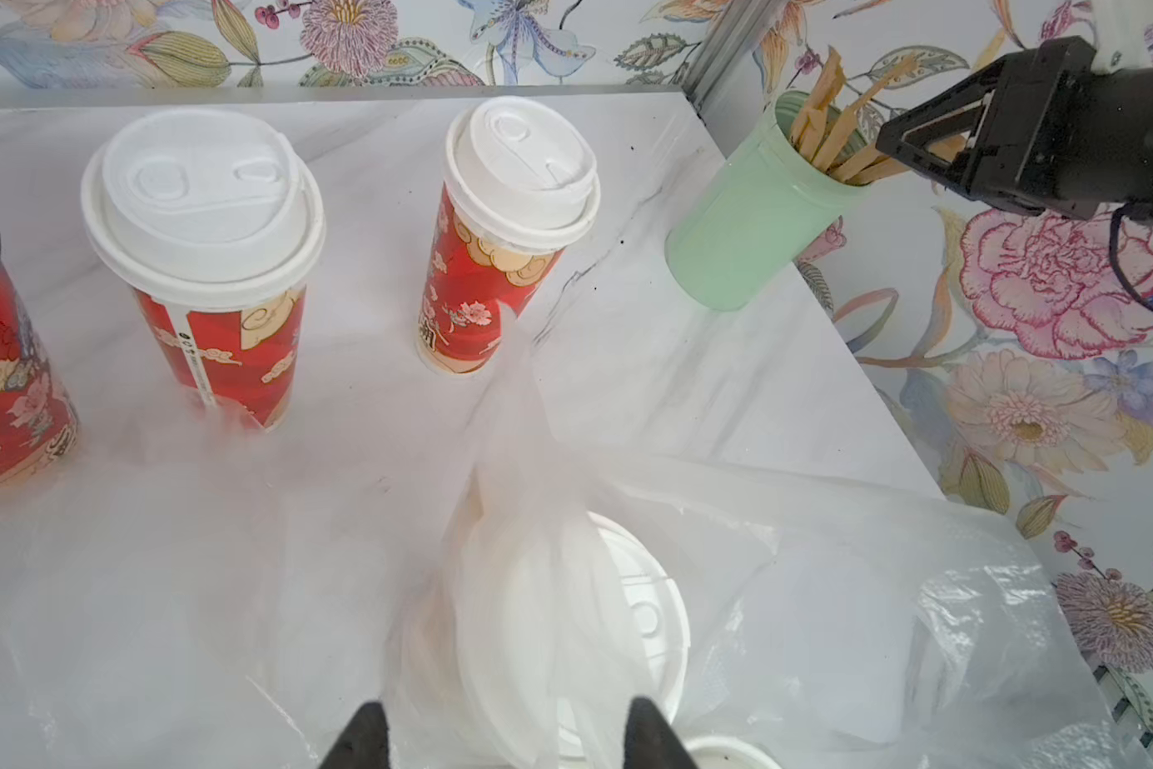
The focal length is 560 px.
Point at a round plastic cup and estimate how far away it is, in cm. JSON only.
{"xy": [520, 197], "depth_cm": 27.6}
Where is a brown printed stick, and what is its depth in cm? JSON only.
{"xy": [837, 138], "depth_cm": 39.5}
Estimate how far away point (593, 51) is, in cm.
64.6
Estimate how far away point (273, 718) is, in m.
0.307
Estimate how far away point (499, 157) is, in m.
0.279
